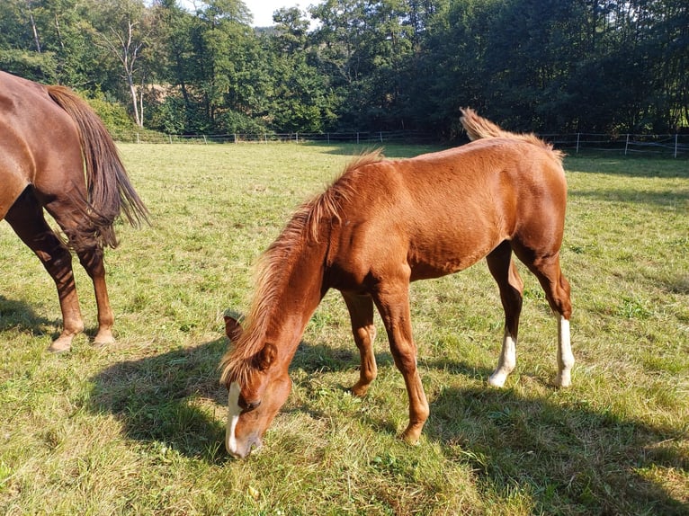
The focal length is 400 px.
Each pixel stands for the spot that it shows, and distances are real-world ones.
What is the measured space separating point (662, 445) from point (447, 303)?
2450 mm

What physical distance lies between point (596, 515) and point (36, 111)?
4896mm

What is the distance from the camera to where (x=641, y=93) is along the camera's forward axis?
2328 cm

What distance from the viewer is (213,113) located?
1841 inches

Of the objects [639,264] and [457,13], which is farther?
[457,13]

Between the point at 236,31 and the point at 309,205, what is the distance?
52940mm

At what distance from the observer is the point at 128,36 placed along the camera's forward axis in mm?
44594

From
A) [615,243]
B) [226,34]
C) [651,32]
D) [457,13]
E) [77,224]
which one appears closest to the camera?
[77,224]

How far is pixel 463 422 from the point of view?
276 cm

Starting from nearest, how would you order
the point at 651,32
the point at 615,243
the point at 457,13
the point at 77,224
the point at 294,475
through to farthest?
1. the point at 294,475
2. the point at 77,224
3. the point at 615,243
4. the point at 651,32
5. the point at 457,13

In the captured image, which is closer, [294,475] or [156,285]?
[294,475]

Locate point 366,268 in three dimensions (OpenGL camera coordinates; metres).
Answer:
(0.13, -0.06, -2.35)

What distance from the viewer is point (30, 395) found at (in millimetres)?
2953

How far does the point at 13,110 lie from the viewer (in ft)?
10.7

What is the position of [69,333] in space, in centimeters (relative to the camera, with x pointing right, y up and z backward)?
(-254, -69, -369)

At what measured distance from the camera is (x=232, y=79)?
4556cm

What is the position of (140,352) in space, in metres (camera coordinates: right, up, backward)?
(-1.86, -0.87, -3.65)

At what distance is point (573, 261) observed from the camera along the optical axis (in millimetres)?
5898

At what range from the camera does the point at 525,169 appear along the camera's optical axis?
2934 millimetres

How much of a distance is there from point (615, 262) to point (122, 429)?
6.31 meters

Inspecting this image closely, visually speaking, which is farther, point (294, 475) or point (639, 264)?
point (639, 264)

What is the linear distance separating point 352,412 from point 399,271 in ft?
3.90

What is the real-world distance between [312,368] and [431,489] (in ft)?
4.98
